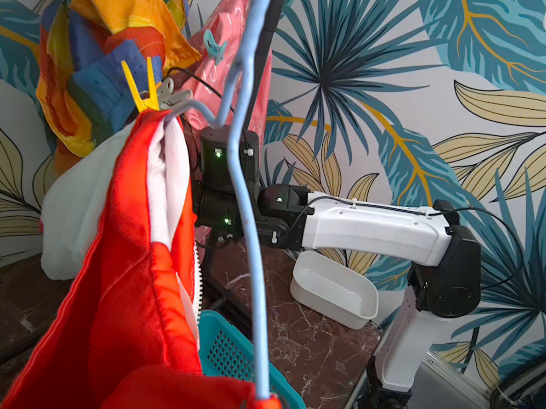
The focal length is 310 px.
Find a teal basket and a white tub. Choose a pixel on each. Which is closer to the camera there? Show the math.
Teal basket: at (225, 348), depth ≈ 61.1 cm
White tub: at (342, 287), depth ≈ 93.7 cm
Compare the depths: 61.1 < 93.7
Answer: teal basket
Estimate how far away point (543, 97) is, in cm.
56.7
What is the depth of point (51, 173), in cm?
68.6
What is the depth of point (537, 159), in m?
0.602
